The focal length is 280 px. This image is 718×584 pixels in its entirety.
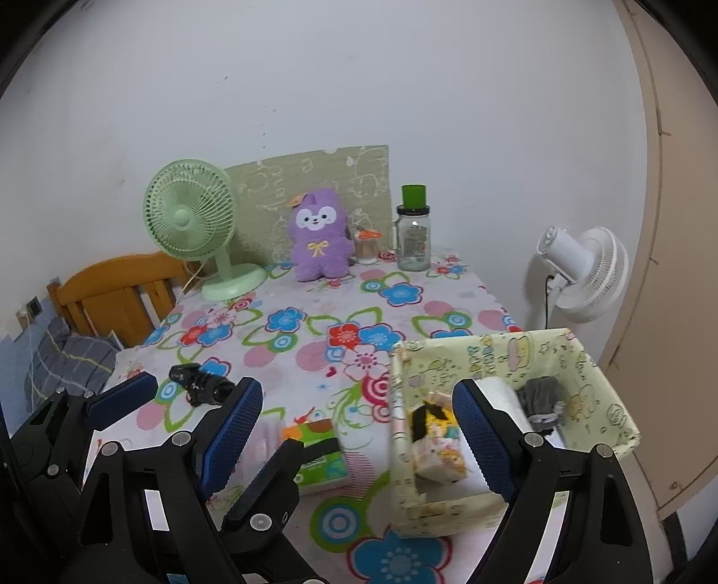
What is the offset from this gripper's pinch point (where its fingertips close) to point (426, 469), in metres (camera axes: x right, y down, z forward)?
(0.053, 0.088, 0.054)

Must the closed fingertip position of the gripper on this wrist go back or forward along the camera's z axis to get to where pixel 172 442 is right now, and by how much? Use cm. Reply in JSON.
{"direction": "back", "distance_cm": 6.3}

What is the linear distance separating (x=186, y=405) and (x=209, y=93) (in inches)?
28.41

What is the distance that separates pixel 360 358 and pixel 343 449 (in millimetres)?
143

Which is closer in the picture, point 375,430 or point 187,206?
point 375,430

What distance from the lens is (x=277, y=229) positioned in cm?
68.7

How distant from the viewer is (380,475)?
0.748 ft

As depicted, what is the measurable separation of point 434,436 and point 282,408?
0.19 meters

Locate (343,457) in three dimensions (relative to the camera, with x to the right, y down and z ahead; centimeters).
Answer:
(-1.3, 13.9, 23.2)

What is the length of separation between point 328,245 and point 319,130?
29.5 centimetres

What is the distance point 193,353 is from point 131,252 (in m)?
0.58

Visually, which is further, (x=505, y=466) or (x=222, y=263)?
(x=222, y=263)

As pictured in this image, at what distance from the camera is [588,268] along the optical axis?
53.4 centimetres

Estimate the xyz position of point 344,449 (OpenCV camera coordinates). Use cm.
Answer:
(-1.3, 14.5, 25.8)

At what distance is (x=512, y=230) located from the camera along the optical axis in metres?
0.69

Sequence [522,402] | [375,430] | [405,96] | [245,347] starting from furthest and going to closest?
[405,96], [245,347], [375,430], [522,402]

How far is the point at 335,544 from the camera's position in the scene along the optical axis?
0.556 ft

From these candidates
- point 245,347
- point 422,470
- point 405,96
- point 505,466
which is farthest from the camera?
point 405,96

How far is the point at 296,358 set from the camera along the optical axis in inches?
15.34

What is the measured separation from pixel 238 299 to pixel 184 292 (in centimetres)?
28.2

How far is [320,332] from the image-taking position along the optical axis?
1.440 feet

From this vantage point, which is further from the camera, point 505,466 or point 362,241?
point 362,241

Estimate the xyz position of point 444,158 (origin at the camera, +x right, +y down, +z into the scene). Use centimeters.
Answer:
(22.2, -37.6, 60.1)

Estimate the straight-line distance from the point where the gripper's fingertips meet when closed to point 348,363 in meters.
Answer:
0.25

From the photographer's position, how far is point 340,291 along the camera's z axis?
0.56 metres

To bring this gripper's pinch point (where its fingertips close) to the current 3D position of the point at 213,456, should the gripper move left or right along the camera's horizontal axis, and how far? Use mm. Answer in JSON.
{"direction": "left", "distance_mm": 45}

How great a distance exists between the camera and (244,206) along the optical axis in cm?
64.8
